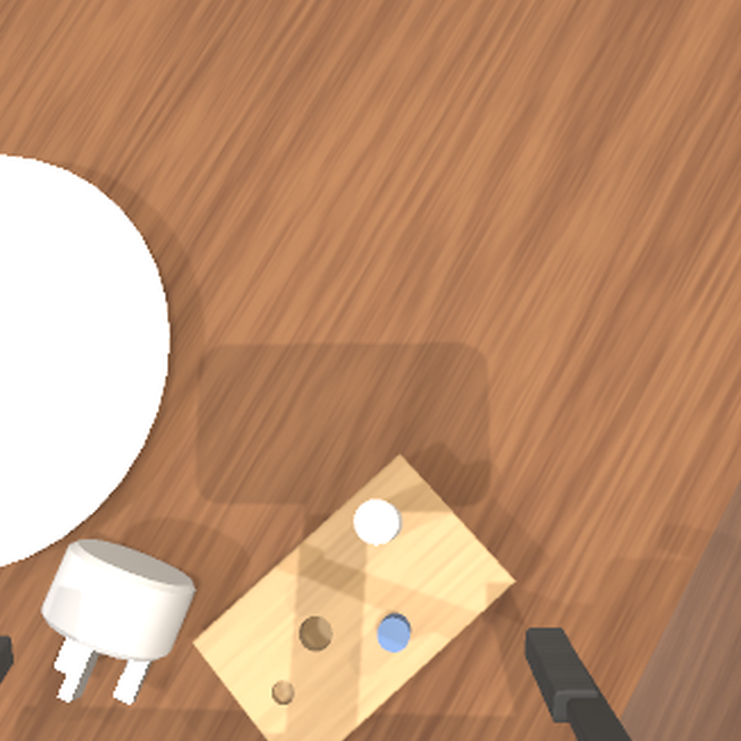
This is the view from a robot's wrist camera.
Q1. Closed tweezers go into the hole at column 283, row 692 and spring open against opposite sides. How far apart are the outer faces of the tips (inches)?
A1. 0.3 inches

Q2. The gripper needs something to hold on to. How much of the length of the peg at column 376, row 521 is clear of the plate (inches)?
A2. 1.2 inches

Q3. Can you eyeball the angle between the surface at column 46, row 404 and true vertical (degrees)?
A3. 90 degrees

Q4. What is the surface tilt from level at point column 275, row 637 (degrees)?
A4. 0 degrees

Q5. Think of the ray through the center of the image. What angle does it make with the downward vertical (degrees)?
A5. 12 degrees

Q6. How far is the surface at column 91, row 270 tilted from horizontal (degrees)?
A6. 23 degrees

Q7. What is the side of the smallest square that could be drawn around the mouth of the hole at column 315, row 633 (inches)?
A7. 0.4 inches

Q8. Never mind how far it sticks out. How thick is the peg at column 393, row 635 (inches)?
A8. 0.4 inches

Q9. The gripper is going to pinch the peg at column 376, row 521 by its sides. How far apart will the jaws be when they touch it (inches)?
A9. 0.5 inches

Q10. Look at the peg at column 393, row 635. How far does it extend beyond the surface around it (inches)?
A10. 0.5 inches

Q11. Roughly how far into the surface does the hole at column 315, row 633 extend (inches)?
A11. 0.3 inches

